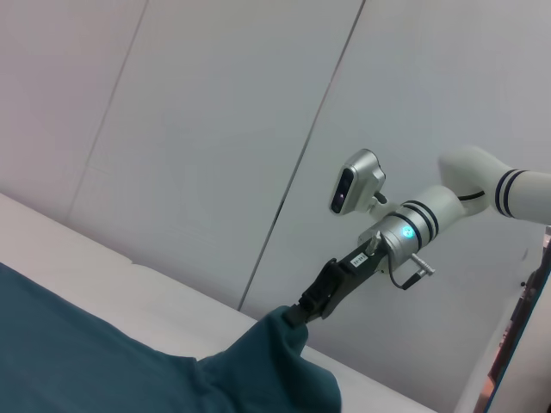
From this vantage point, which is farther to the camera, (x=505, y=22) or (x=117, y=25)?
(x=117, y=25)

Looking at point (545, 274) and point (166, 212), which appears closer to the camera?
point (166, 212)

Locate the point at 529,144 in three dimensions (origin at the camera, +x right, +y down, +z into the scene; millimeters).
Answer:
(398, -101, 815)

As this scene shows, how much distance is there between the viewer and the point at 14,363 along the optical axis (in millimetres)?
465

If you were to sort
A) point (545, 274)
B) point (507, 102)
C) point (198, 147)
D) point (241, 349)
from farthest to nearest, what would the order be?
1. point (545, 274)
2. point (198, 147)
3. point (507, 102)
4. point (241, 349)

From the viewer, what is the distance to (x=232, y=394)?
0.55m

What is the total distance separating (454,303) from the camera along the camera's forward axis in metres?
0.84

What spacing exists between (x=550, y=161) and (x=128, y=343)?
2.184 feet

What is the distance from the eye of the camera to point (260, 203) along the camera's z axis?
0.93 m

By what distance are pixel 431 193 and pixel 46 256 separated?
56.1cm

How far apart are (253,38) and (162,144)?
0.833 ft

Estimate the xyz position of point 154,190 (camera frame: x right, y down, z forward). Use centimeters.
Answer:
(-21.6, -3.7, 98.0)

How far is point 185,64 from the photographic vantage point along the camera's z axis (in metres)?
0.96

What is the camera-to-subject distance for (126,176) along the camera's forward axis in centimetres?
99.4

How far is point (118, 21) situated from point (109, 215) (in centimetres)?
36.7

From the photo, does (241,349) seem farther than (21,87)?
No

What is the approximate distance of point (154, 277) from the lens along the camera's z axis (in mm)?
908

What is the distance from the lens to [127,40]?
0.99 meters

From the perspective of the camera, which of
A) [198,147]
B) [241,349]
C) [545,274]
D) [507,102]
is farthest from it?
[545,274]

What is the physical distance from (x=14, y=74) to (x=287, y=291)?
0.69 metres

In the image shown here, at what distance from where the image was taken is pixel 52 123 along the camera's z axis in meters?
1.03

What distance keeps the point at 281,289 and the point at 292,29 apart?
45.2cm

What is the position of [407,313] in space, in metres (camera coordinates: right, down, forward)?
(0.225, 0.170, 0.864)
